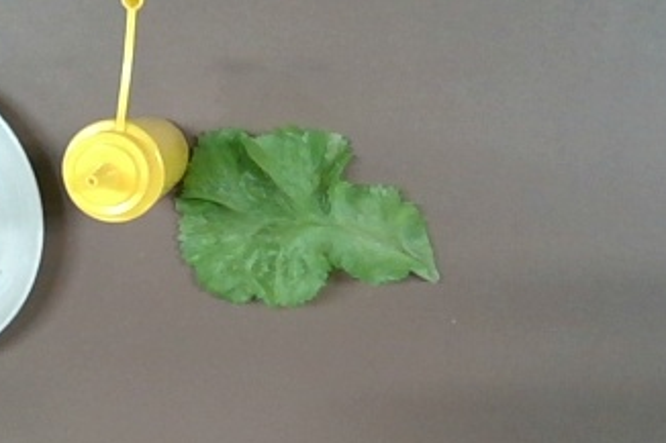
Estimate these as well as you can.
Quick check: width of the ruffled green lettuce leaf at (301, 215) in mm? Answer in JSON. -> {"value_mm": 104}
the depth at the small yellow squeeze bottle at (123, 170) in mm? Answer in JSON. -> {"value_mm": 354}
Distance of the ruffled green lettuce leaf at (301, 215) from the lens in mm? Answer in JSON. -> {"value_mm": 496}
